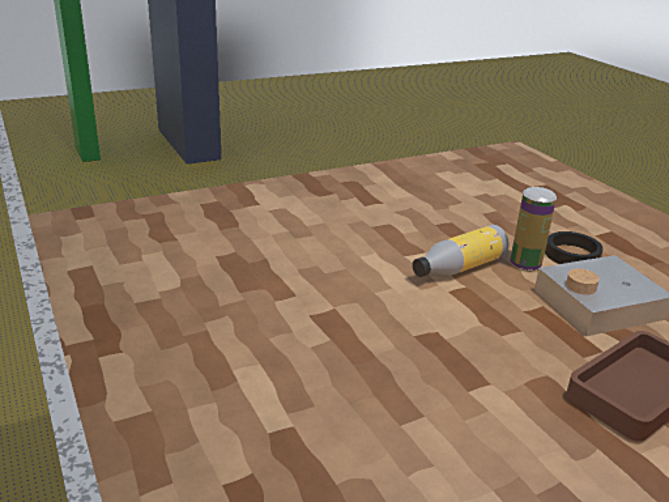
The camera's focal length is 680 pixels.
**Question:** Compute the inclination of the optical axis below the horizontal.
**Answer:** 29 degrees

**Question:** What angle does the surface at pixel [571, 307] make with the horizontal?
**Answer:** 90 degrees

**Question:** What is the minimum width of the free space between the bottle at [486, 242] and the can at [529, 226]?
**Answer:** 0.7 cm

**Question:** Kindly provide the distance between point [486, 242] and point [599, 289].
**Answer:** 19.2 cm

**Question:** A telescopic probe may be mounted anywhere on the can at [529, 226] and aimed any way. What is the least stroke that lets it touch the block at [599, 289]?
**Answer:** 4.9 cm

